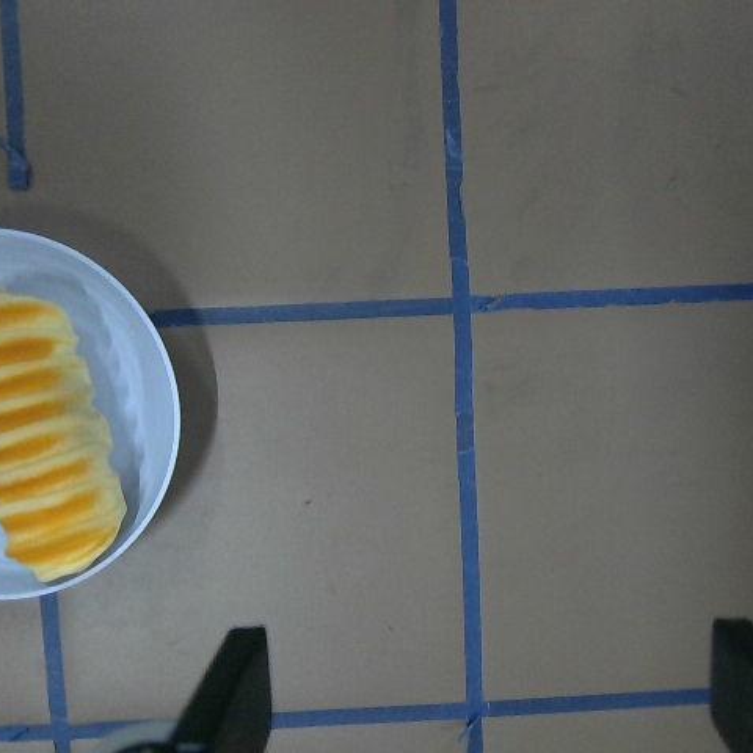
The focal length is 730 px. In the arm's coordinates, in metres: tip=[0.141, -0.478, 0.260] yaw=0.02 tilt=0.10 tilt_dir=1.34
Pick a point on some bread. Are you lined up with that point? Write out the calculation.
Bread: pixel (22, 385)
Spot straight below the gripper: (442, 470)
Offset right in the picture ≈ -0.214 m
Offset up in the picture ≈ 0.055 m
Picture right, in the arm's axes = (cos(yaw), sin(yaw)) = (cos(0.02), sin(0.02)) = (1.000, 0.020)
Picture up, in the arm's axes = (-sin(yaw), cos(yaw)) = (-0.020, 1.000)
Move = offset right * picture right + offset up * picture up = -0.214 * (1.000, 0.020) + 0.055 * (-0.020, 1.000) = (-0.215, 0.051) m
Target = tip + move = (0.141, -0.478) + (-0.215, 0.051) = (-0.074, -0.427) m
Distance to move = sqrt((-0.215)^2 + 0.051^2) = 0.221 m
Lined up (within 0.02 m)? 0.221 >= 0.02, so no
